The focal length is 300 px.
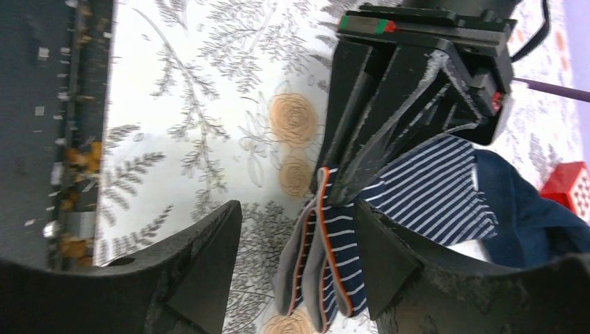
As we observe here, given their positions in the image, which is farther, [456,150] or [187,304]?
[456,150]

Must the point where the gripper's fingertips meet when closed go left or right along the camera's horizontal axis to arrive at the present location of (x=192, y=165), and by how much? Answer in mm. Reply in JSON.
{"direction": "left", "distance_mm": 60}

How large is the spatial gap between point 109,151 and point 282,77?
0.12 metres

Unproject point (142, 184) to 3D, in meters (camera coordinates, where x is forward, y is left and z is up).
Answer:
(0.160, 0.083, -0.007)

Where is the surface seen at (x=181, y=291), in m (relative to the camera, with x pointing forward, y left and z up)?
(0.075, 0.029, -0.030)

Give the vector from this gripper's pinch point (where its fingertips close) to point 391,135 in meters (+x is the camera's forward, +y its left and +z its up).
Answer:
(0.004, -0.048, 0.036)

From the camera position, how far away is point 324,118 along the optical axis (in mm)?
230

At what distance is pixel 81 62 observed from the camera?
6.02 inches

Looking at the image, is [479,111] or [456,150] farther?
[456,150]

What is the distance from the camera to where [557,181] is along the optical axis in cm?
41.4

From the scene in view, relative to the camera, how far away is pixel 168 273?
0.07m

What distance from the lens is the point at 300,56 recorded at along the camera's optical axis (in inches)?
8.86

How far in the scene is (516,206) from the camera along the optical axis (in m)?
0.28

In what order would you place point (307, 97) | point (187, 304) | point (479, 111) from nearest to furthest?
point (187, 304) < point (479, 111) < point (307, 97)

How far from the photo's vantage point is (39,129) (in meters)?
0.14

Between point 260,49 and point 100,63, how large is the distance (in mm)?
97

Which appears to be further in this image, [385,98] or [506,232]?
[506,232]

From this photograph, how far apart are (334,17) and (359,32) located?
0.12 meters

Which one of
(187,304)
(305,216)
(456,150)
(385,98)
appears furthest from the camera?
(456,150)

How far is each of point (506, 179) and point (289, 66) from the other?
0.24 m

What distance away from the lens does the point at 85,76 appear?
0.504ft

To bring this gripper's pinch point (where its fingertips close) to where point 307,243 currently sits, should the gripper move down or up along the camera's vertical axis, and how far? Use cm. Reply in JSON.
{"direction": "down", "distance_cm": 2.0}

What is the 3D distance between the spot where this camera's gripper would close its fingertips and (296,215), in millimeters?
59

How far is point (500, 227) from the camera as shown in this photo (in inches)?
11.33

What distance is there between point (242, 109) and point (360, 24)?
0.288 ft

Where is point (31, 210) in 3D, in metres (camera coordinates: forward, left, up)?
(0.135, 0.120, -0.018)

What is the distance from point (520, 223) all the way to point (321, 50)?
0.797ft
